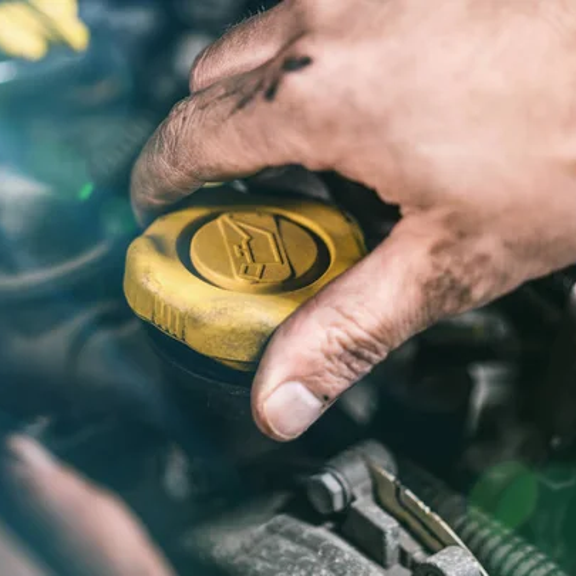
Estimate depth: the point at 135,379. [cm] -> The distance between the lens and the point at 135,379 is 30.3 cm.
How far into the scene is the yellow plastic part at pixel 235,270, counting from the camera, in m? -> The camera sees the yellow plastic part at pixel 235,270 at a depth of 0.286 m.
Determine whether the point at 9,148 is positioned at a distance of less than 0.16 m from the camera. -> No.
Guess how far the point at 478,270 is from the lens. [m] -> From the viewpoint of this photo, the point at 478,270 is 0.291 m away.
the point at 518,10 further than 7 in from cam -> Yes.
